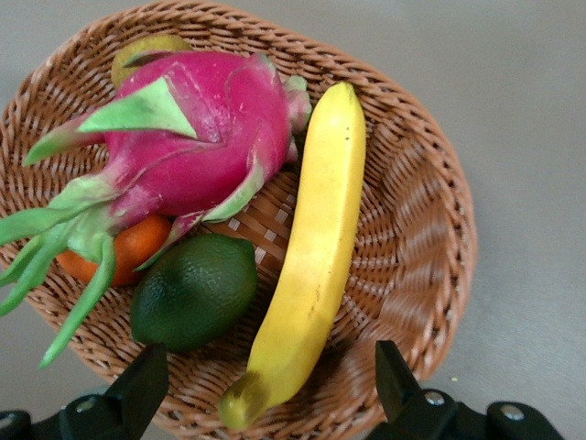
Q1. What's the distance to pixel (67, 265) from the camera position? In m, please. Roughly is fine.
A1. about 0.22 meters

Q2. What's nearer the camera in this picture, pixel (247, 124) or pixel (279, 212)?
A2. pixel (247, 124)

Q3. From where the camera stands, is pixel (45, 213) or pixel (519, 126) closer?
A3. pixel (45, 213)

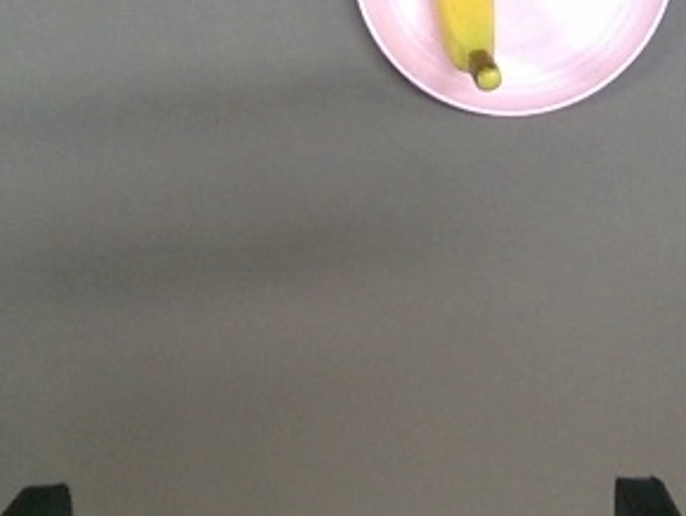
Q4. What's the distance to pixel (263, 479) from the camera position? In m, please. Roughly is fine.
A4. about 0.70 meters

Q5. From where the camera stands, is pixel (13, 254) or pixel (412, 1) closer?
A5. pixel (412, 1)

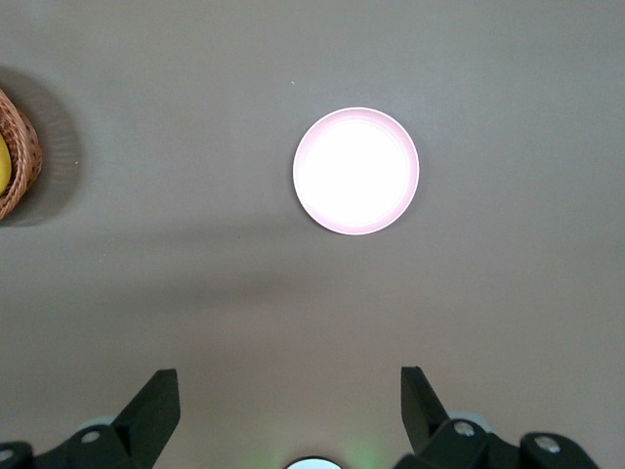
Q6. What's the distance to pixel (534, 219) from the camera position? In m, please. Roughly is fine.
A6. about 0.62 meters

